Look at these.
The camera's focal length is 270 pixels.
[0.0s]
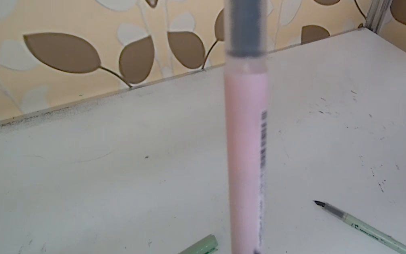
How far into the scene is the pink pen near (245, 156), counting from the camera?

0.066 metres.

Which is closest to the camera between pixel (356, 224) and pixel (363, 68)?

Pixel (356, 224).

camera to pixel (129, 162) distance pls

0.449 metres.

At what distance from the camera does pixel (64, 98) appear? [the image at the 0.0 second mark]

0.584 metres.

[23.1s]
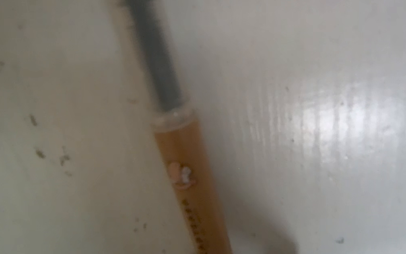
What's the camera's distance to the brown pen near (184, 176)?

0.077 metres.

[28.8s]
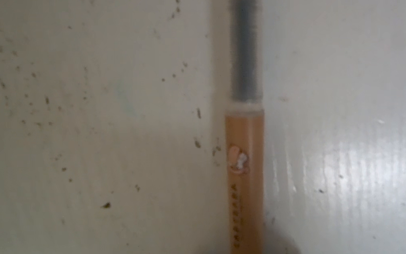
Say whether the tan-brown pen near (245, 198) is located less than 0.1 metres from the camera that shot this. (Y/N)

Y.

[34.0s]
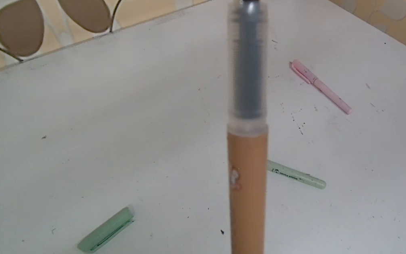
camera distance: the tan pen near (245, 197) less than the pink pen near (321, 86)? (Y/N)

Y.

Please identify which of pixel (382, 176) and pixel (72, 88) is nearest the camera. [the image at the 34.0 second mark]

Pixel (382, 176).

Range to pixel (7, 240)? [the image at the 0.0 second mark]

0.384 metres.

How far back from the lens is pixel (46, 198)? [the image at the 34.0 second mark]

0.357 metres.

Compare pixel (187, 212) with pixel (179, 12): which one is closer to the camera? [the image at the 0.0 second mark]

Pixel (187, 212).

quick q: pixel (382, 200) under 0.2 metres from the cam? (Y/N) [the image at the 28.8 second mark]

Y.

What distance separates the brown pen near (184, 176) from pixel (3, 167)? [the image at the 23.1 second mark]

0.052 metres.

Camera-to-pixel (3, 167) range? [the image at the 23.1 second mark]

0.087 metres.

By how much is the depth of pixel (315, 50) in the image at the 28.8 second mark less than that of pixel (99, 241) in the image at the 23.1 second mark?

0.020 metres.

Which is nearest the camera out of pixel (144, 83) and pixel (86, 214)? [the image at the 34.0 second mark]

Pixel (86, 214).

